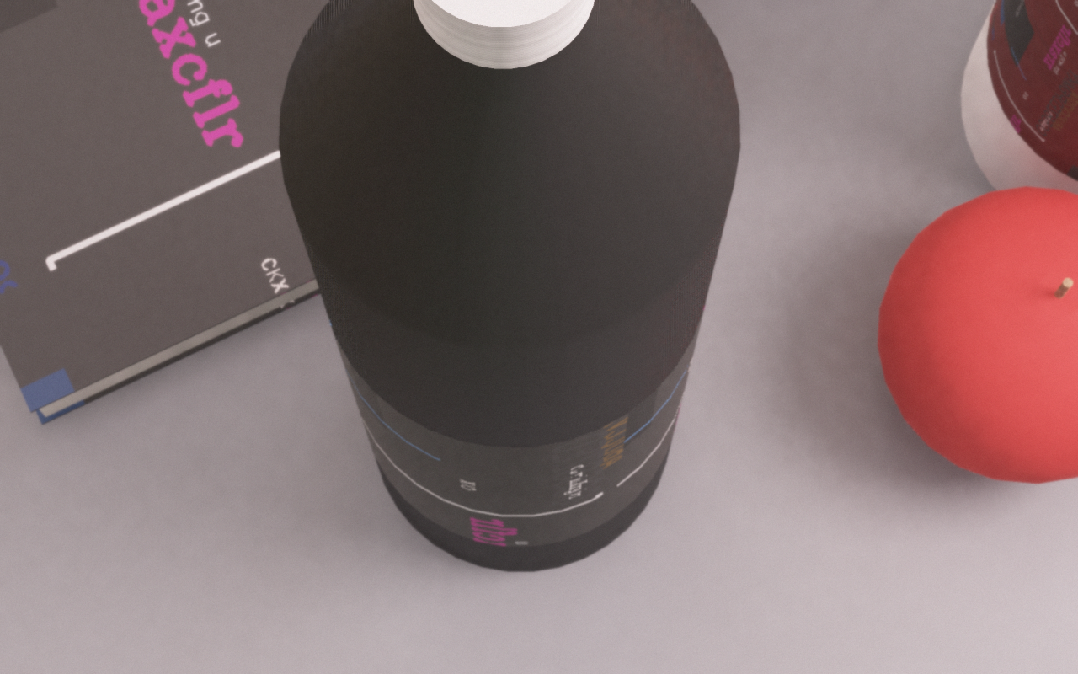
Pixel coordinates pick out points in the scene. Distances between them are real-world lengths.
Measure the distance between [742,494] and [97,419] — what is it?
19.1 centimetres

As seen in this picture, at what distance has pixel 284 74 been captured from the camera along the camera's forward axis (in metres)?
0.646

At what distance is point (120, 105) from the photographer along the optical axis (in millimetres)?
644

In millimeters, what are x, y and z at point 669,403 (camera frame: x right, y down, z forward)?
(31, 16, 509)

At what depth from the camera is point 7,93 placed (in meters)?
0.645

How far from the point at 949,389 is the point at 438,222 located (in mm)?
236

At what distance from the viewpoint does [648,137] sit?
14.83 inches

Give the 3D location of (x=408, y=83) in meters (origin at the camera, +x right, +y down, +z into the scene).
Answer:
(-0.022, -0.043, 0.361)

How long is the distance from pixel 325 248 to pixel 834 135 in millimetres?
293

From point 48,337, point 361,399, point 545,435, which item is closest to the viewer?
point 545,435

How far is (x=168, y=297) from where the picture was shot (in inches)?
24.67

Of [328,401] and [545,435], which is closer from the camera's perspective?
[545,435]

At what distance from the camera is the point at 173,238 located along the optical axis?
63.2 centimetres

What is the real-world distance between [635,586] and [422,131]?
27.9 cm

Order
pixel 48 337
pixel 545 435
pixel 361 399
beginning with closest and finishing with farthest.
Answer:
pixel 545 435
pixel 361 399
pixel 48 337

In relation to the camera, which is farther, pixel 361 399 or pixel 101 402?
pixel 101 402

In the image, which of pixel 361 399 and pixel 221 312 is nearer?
pixel 361 399

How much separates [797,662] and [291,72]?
27.6 centimetres

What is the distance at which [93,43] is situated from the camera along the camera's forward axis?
64.9 cm

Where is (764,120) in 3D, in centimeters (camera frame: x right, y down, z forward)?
(6.9, -6.7, 65.9)

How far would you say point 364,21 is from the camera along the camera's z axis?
0.378 m

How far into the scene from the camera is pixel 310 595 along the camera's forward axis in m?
0.618

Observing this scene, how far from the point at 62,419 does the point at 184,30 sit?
12.3cm
